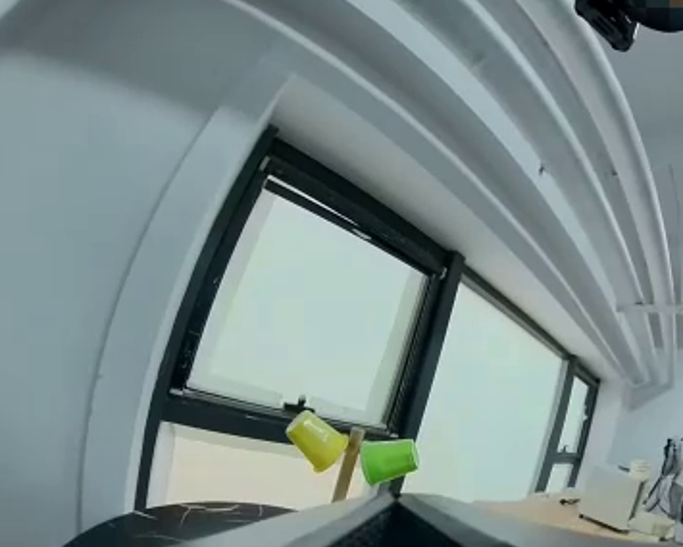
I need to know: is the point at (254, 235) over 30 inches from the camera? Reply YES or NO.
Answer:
YES
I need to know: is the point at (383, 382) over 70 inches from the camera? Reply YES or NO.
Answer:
NO
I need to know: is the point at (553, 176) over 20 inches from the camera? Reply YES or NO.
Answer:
YES
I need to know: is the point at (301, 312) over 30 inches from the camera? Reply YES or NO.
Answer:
YES
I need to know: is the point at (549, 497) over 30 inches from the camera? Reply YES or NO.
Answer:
YES
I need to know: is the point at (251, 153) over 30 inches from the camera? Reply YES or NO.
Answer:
YES
